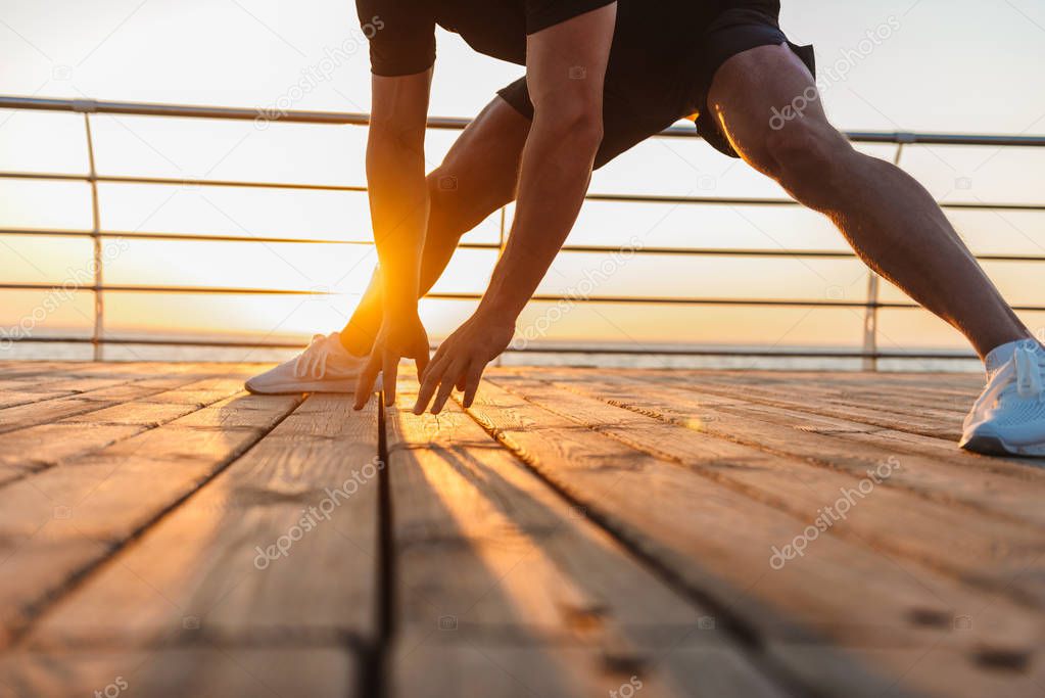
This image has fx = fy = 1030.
Am I right that the white sneaker seen at (313, 371) is wider than 1 ft?
no

How long is the railing post seen at (96, 245) in feet? Roughly is fine. Number only.
3

Between the railing post seen at (96, 245) and the white sneaker seen at (313, 371), what's the distance in feet? Roughly is fine. Number only.
6

